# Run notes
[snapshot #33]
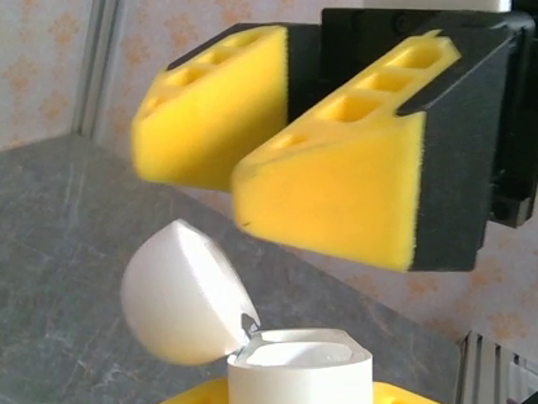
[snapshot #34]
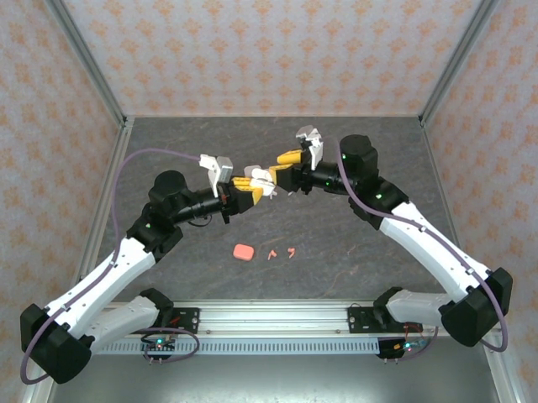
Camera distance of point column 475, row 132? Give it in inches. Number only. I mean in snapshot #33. 4.4
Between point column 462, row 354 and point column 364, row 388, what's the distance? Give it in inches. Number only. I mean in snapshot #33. 28.8
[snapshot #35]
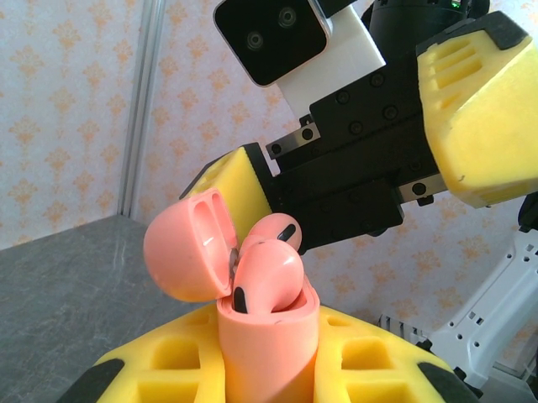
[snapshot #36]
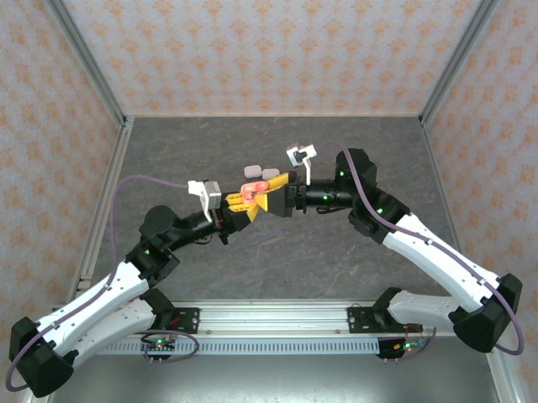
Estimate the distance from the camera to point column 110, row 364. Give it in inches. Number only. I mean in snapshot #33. 19.3
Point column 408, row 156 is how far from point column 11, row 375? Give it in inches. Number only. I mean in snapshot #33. 18.0
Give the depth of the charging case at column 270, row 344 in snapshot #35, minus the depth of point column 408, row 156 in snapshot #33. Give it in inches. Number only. -1.5
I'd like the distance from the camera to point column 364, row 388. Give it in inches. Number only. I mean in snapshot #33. 2.7
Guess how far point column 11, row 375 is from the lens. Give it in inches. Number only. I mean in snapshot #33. 17.5
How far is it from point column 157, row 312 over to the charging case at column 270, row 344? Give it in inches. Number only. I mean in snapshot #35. 22.5
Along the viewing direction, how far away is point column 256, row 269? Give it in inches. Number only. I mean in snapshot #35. 2.6
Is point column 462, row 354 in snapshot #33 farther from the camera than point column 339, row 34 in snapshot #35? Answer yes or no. yes
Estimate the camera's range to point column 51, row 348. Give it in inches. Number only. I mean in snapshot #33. 19.1
